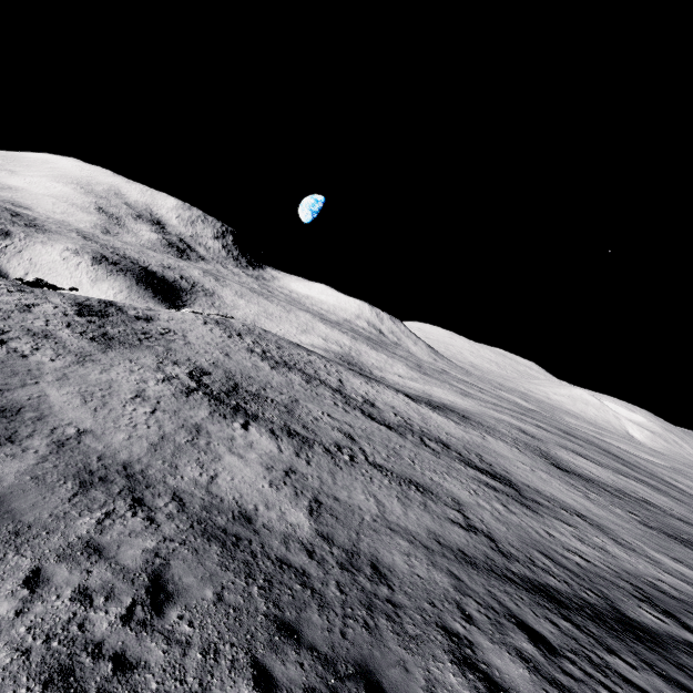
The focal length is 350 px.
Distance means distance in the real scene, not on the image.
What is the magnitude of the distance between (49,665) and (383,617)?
6.01 m

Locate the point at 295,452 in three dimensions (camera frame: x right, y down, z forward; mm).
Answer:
(-2385, 5018, 16548)

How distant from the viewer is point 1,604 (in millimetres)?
5354

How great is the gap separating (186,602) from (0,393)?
1114 centimetres

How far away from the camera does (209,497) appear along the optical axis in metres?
10.8

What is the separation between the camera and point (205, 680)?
201 inches

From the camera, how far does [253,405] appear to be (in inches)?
845

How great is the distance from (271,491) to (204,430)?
4.87 metres

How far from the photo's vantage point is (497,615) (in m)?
9.51

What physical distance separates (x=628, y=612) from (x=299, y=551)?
1219 cm

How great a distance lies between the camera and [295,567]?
868 centimetres

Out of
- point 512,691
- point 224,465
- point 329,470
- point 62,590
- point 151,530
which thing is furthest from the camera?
point 329,470

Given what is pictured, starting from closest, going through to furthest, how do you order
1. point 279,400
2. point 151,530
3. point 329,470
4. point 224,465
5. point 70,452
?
point 151,530 < point 70,452 < point 224,465 < point 329,470 < point 279,400

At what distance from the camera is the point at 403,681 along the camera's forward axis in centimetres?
629

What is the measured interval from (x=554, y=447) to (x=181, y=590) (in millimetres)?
66337

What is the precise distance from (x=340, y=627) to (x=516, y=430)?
63.7 m

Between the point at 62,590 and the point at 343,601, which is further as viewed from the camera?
the point at 343,601

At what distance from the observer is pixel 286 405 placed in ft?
80.9

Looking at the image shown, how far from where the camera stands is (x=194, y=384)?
21429 millimetres

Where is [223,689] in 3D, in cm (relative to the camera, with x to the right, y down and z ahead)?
(-175, 487, 504)

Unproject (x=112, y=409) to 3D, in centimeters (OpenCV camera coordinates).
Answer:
(-924, 254, 1399)

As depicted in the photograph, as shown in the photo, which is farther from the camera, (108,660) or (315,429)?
(315,429)
